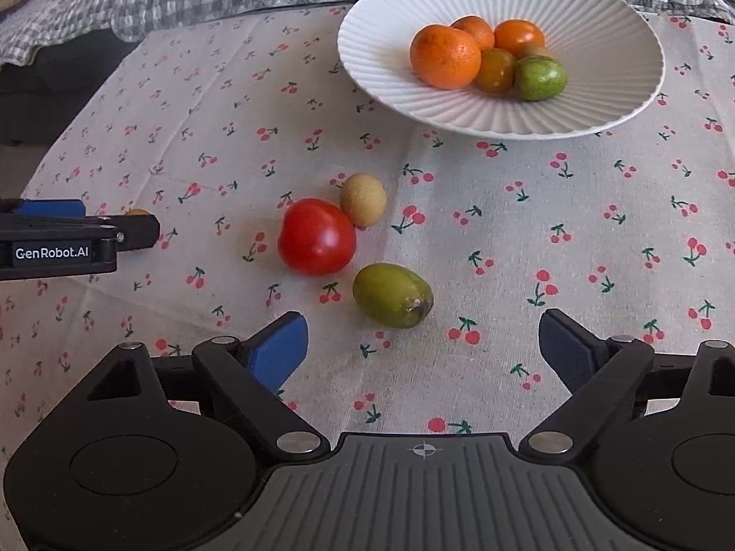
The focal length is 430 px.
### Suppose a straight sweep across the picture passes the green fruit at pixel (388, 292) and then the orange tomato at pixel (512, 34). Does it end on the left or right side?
right

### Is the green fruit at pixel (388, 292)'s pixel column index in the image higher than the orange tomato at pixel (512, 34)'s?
no

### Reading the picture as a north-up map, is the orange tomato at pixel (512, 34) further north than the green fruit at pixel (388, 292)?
yes

